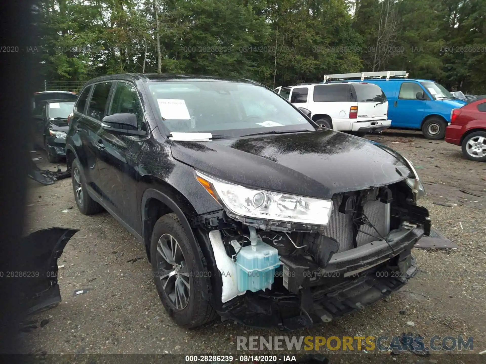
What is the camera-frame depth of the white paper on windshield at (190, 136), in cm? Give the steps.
Opposite edges: (169, 136), (212, 136)
Physical span across the view ≈ 34.0 cm
Span in pixels = 212 - 169 = 43 px
Focal length ≈ 350 px
Distance = focal length * physical span / span in pixels = 350 * 34.0 / 43 = 276.7 cm
